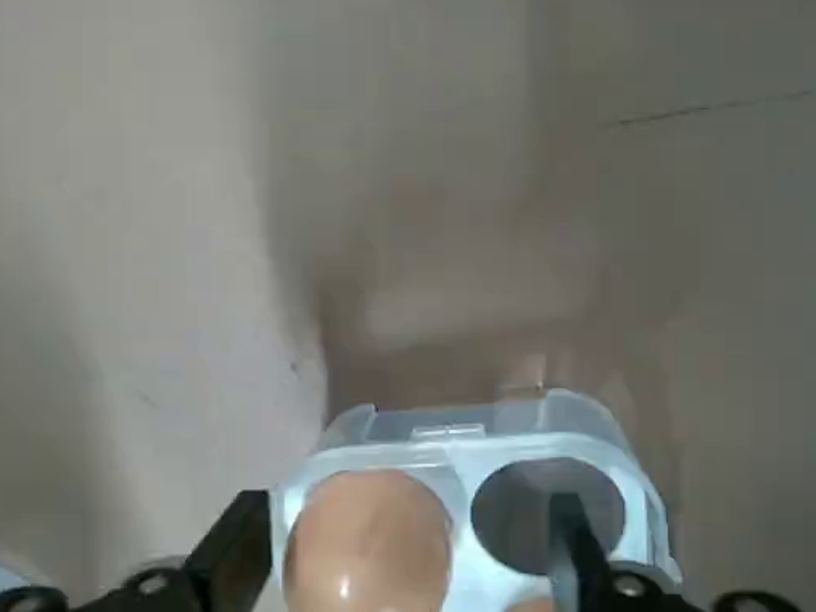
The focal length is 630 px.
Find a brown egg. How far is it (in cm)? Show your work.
Position in the image: (369, 540)
Edge pixels: (284, 570), (449, 570)
Apparent span = 449 - 284 = 165 px
Actual span ≈ 3.6 cm
Distance = focal length * actual span / apparent span = 630 * 3.6 / 165 = 13.7 cm
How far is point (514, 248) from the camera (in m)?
0.176
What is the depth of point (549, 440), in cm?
16.0
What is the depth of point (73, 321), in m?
0.196
